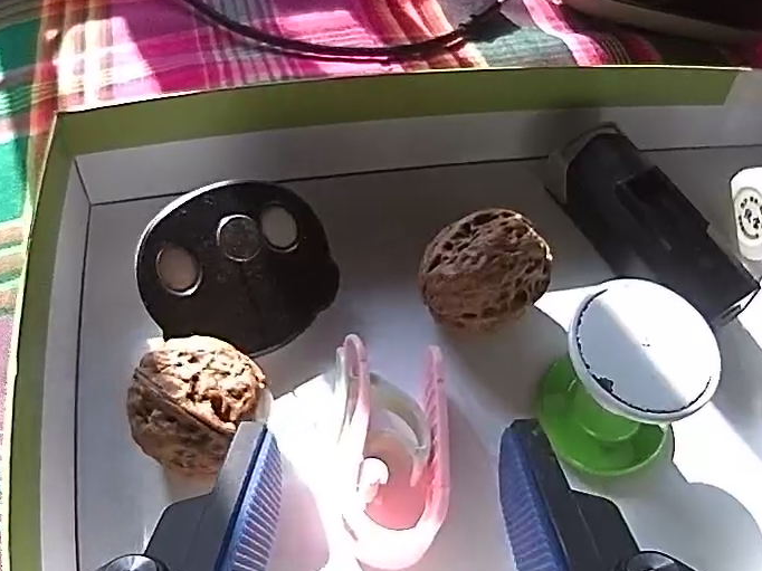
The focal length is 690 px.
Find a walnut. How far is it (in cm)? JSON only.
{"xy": [484, 267], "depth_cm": 14.9}
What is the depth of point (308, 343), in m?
0.163
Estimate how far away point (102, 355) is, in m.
0.154
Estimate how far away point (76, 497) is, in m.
0.132
